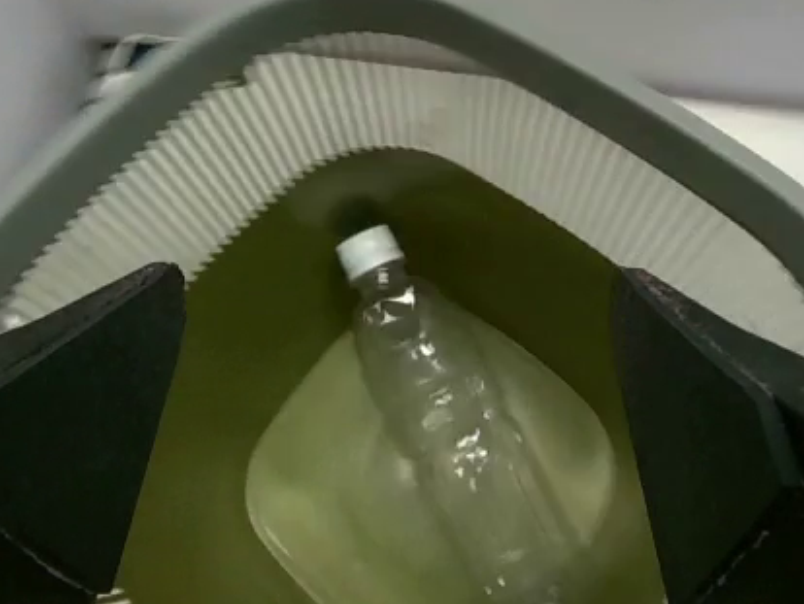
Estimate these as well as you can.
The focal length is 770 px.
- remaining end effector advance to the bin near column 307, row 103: 5.2in.
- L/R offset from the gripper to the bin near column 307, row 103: 1.5in to the left.
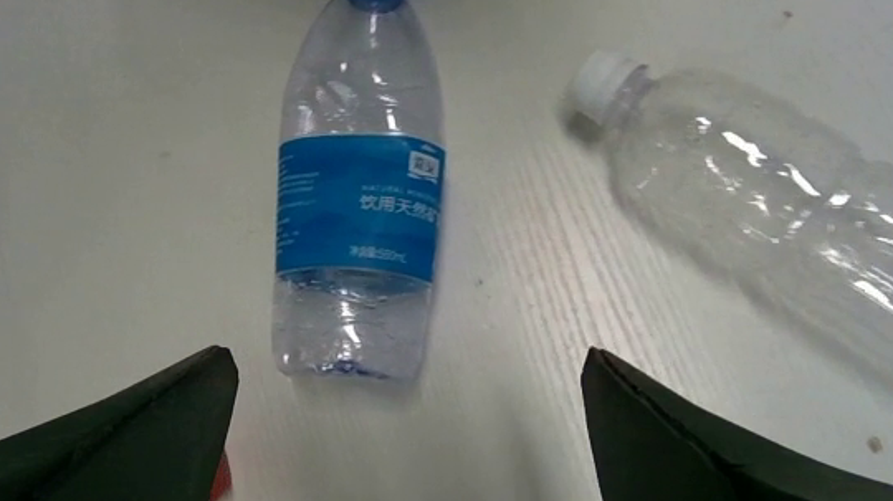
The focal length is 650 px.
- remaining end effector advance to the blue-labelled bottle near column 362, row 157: 5.6in.
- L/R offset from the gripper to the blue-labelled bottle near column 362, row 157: 1.0in to the left.
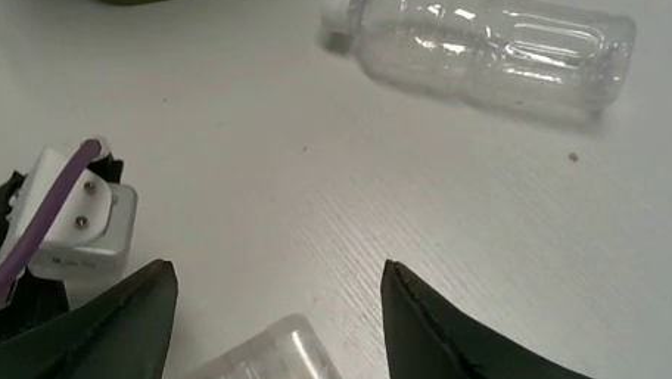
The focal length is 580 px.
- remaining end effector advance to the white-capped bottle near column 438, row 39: 10.9in.
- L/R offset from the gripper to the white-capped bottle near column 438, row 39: 4.0in to the right.
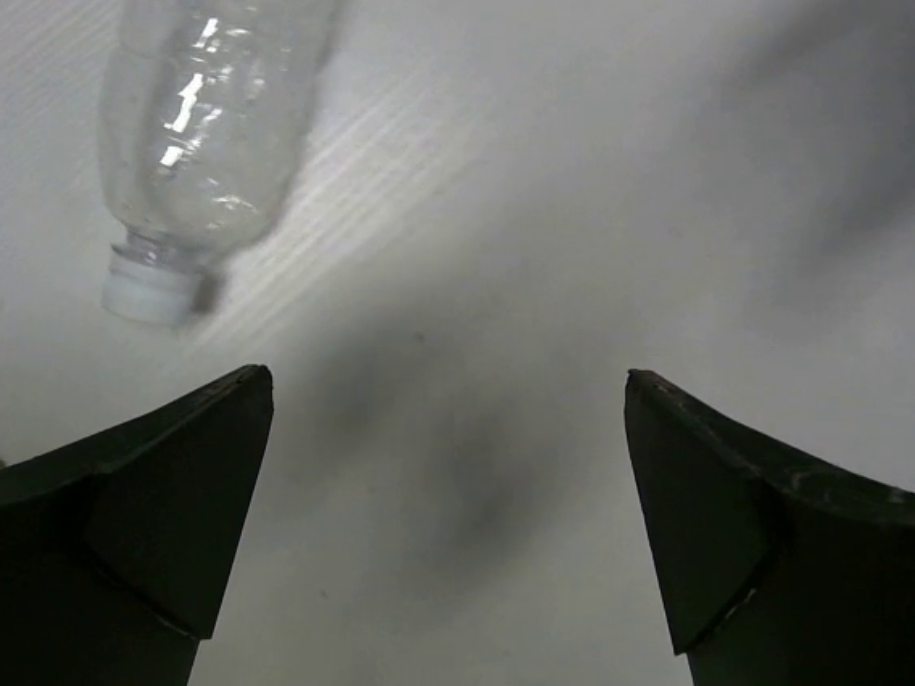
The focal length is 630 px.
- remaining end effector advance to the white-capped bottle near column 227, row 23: 5.6in.
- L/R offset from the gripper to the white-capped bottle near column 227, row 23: 3.2in to the left.
